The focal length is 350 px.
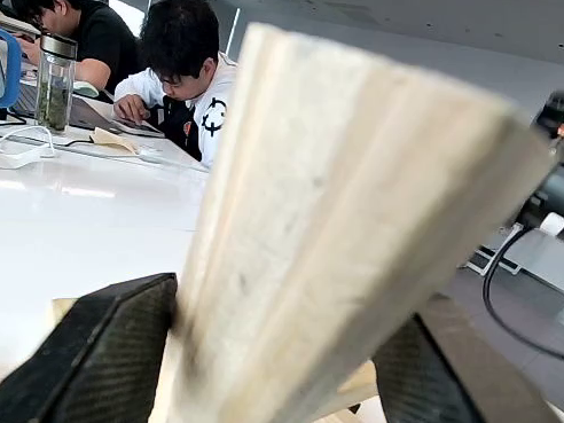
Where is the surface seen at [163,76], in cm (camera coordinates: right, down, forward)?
(-32.1, -35.9, 97.9)

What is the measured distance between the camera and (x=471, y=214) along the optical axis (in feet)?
0.169

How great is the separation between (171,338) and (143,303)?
21 mm

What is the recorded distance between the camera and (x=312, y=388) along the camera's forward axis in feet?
0.203

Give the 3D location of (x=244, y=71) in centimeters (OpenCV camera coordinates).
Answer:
(-0.8, -2.8, 7.5)

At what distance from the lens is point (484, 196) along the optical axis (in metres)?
0.052

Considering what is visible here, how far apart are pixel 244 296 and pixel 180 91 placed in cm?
107.1

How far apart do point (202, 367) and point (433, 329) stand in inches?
2.01

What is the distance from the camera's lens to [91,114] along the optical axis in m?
0.993

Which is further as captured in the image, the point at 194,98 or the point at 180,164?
the point at 194,98

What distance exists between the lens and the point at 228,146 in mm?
79

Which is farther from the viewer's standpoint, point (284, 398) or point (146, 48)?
point (146, 48)

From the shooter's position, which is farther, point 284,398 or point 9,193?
point 9,193

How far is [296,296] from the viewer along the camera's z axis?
0.060 metres

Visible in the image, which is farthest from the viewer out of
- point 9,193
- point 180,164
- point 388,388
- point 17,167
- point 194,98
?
point 194,98

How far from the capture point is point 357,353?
0.198 ft

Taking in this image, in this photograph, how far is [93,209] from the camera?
48.5 centimetres

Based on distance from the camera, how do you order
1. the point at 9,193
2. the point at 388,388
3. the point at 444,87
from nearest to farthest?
1. the point at 444,87
2. the point at 388,388
3. the point at 9,193

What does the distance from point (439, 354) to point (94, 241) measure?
0.433 meters

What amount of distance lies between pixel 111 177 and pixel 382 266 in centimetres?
66.2

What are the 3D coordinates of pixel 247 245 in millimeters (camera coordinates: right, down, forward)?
(-7, 7, 67)

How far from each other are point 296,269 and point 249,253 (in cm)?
1.1

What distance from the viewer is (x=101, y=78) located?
1.302 meters
